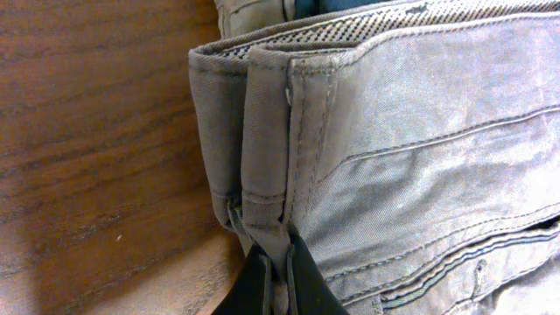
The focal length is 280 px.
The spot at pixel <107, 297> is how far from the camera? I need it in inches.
3.6 inches
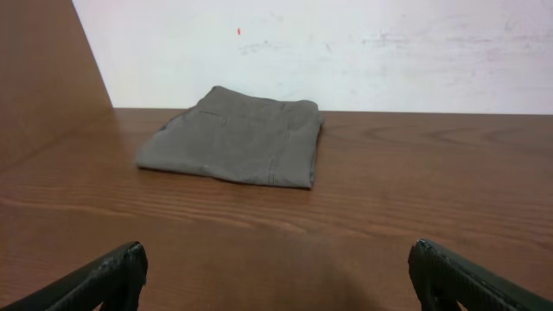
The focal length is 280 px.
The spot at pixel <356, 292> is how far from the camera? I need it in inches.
10.2 inches
